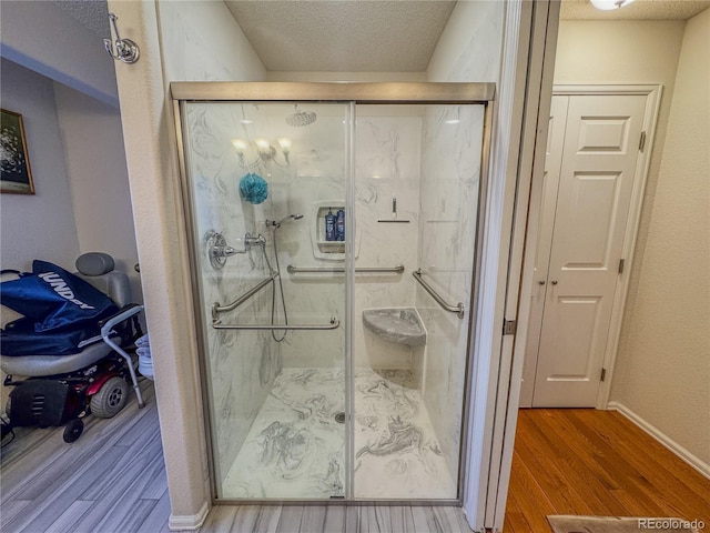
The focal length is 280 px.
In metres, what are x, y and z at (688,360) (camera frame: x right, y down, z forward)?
(1.88, 0.53, 1.57)

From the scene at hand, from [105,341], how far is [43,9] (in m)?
1.91

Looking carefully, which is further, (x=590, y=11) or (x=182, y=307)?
(x=590, y=11)

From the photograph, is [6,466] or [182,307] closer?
[182,307]

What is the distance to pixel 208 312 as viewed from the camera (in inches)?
52.1

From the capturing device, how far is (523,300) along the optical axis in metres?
1.08

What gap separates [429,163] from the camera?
2.01 m

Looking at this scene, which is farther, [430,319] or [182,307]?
[430,319]

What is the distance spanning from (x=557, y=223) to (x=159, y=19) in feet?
7.44

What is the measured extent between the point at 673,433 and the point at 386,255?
6.84ft

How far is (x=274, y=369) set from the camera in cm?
213

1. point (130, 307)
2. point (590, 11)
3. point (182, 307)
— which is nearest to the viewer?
point (182, 307)

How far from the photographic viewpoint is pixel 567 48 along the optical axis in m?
1.65

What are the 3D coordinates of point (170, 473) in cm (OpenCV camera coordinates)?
(-81, 91, 123)

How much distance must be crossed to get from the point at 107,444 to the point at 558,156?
3.36 m

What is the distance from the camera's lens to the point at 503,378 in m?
1.14

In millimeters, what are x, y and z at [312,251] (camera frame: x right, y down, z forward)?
(-293, -103, 1909)

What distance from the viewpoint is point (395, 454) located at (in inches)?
65.6

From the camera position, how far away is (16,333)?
1.72 metres

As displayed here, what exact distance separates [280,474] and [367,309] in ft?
4.36

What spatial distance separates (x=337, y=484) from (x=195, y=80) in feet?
6.85

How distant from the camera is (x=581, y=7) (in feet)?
4.98

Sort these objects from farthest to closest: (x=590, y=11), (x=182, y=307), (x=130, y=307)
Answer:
(x=130, y=307) > (x=590, y=11) > (x=182, y=307)
